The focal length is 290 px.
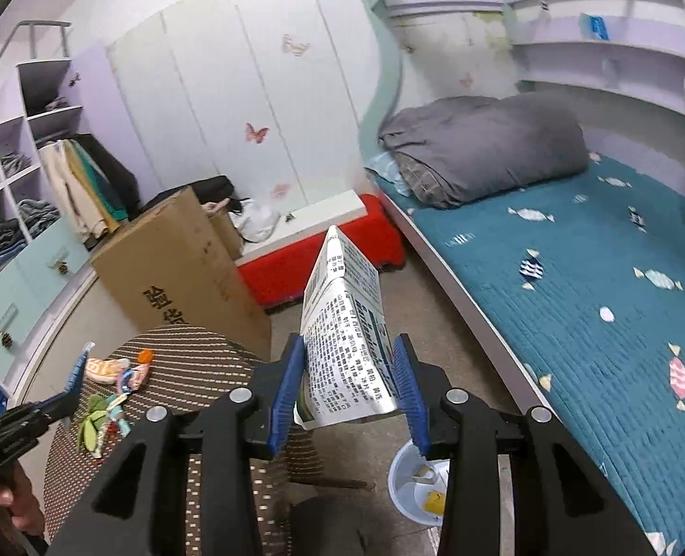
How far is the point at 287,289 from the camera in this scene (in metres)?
1.448

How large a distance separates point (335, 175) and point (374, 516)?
61.78 inches

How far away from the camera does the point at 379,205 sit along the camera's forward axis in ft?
4.766

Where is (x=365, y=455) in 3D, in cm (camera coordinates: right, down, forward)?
(7.1, 58.7, 81.8)

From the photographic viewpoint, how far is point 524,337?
50.7 cm

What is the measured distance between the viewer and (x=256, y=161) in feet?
4.631

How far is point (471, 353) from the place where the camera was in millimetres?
980

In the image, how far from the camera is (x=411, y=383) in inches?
3.37

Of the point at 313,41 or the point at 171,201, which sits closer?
the point at 171,201

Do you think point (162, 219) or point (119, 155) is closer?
point (162, 219)

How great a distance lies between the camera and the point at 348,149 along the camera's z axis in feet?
4.761

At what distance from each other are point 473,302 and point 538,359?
246mm

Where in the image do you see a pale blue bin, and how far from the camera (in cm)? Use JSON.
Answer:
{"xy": [418, 481], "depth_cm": 66.8}

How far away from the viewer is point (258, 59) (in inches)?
43.22

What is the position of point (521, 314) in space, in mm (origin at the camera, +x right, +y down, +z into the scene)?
(399, 84, 554)

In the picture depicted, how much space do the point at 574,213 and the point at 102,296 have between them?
1.798m

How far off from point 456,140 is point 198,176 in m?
1.307

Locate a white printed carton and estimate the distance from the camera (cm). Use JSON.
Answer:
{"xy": [348, 336], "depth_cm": 10.4}

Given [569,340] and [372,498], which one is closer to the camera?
[569,340]
